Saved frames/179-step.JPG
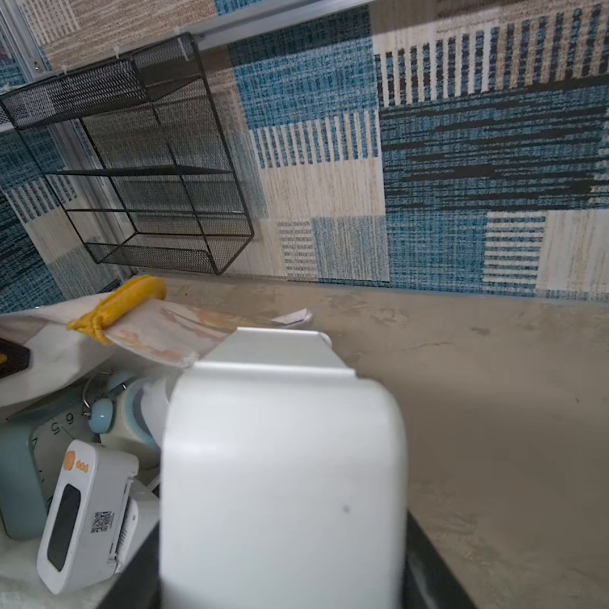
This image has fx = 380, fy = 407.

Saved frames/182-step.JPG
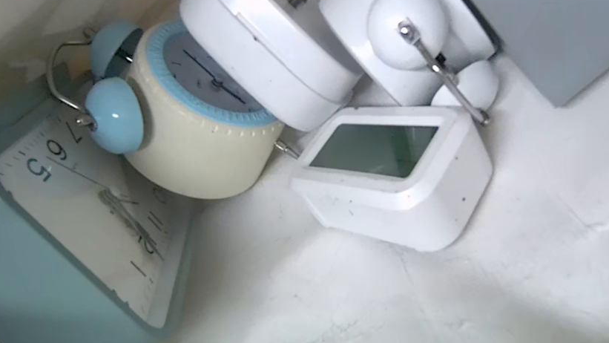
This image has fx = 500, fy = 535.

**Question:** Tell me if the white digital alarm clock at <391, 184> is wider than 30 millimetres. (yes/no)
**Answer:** Yes

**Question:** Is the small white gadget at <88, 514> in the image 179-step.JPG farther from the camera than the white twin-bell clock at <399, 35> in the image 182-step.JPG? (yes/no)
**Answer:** Yes

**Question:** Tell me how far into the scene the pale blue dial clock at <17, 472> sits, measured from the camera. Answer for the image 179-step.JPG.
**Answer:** 327 millimetres

